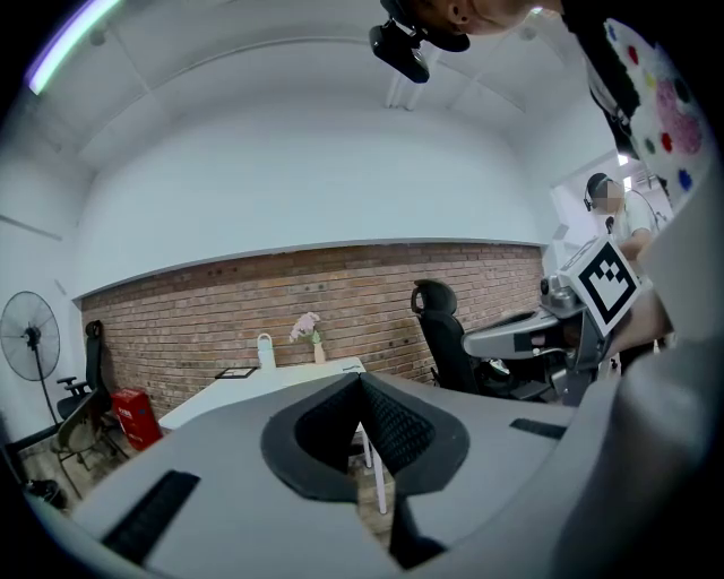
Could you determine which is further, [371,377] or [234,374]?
[234,374]

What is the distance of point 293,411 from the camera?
0.203 feet

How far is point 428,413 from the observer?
5.9cm

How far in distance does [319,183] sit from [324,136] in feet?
1.42

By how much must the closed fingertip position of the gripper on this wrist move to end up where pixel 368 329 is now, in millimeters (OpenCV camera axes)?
(45, 198, 920)

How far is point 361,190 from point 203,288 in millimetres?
1175

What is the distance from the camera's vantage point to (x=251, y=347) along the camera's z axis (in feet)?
2.93

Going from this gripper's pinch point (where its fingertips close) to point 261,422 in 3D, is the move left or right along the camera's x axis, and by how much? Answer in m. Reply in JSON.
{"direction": "left", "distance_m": 0.046}

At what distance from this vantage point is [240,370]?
82.1 centimetres

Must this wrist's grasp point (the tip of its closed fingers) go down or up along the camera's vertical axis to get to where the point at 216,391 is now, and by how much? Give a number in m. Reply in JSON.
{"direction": "down", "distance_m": 0.419}

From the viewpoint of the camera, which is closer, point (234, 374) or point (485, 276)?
point (234, 374)

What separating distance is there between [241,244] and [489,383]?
59.42 inches

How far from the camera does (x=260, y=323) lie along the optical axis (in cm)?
91.9

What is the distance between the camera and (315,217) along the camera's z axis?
2.914ft

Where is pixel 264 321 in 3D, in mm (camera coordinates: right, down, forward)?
(-564, 195, 924)

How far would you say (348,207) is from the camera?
0.93 m

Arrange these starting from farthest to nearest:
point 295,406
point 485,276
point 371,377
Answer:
point 485,276, point 371,377, point 295,406

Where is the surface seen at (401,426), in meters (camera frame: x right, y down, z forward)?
(0.020, 0.066, 0.067)

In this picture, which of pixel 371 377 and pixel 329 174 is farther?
pixel 329 174

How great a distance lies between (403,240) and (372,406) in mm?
1030

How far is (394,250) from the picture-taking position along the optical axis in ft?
3.64

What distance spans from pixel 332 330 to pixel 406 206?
90.1 centimetres

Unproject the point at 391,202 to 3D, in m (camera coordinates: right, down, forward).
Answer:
(0.200, -0.532, 0.979)

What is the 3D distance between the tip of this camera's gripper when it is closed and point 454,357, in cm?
67.3

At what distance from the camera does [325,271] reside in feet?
3.34

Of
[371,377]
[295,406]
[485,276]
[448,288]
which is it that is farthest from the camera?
[485,276]

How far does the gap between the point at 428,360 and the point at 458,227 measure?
95.1 centimetres
